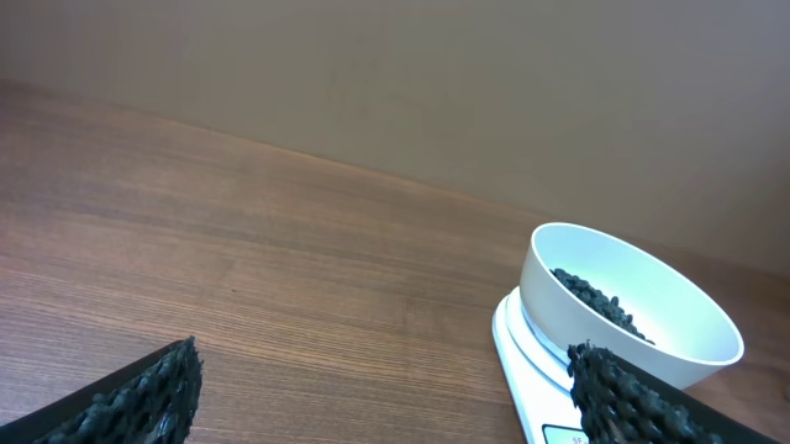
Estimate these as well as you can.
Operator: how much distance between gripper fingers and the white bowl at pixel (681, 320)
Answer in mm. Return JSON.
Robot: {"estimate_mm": 366}
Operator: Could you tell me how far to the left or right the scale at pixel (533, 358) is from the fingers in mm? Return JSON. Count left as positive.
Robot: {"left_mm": -110}
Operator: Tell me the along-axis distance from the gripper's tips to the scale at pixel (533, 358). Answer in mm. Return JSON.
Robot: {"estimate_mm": 168}
